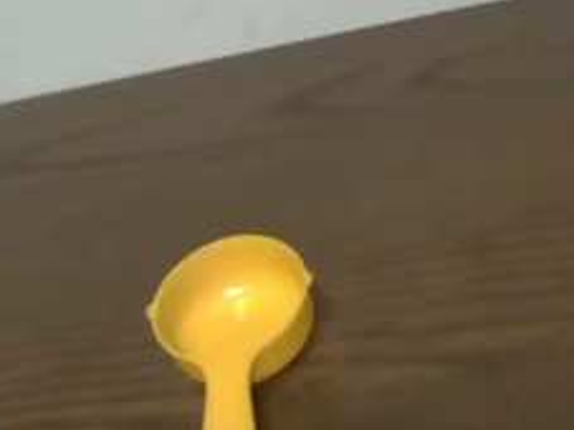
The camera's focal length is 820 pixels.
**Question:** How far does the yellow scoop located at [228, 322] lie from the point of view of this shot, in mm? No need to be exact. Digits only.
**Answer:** 353

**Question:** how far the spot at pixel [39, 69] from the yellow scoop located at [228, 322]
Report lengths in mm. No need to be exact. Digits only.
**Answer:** 350

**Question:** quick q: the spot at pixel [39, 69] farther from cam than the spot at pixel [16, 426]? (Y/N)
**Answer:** Y

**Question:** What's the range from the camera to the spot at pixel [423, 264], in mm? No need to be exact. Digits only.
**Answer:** 370

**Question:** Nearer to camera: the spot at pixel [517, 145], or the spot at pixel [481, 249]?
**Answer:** spot at pixel [481, 249]

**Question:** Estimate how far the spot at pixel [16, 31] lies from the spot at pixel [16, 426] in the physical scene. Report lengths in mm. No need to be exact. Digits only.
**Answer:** 346

